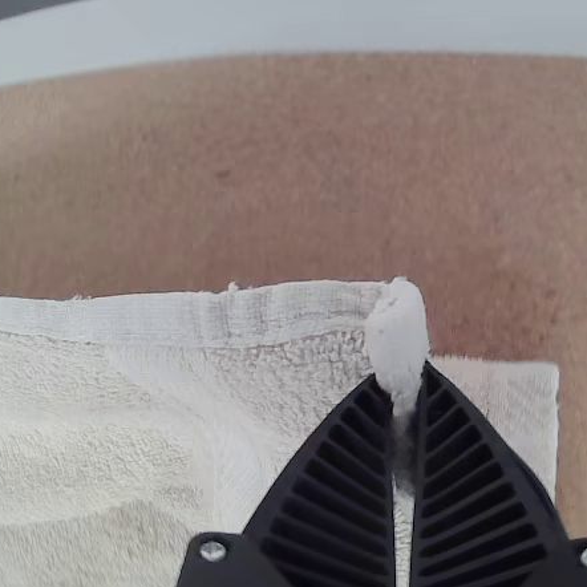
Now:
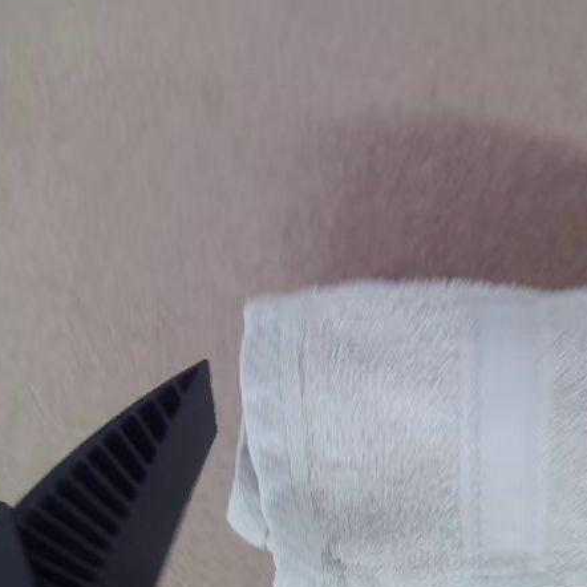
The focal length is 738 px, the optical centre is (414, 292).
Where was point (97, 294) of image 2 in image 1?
out of view
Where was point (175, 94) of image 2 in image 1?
out of view
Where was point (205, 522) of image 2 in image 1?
out of view
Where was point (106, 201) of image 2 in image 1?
out of view
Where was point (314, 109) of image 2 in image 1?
out of view
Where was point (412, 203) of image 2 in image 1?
out of view
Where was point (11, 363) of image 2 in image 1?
out of view
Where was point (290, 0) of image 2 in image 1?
out of view
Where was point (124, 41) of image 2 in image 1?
out of view
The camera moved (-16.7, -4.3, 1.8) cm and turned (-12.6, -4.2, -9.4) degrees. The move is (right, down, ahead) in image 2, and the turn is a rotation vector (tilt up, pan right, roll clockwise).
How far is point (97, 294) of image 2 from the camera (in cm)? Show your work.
In image 1: out of view, so can't triangulate
Depth by eye ≈ 25.9 cm
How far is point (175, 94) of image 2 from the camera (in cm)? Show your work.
In image 1: out of view, so can't triangulate
Depth by eye ≈ 25.5 cm
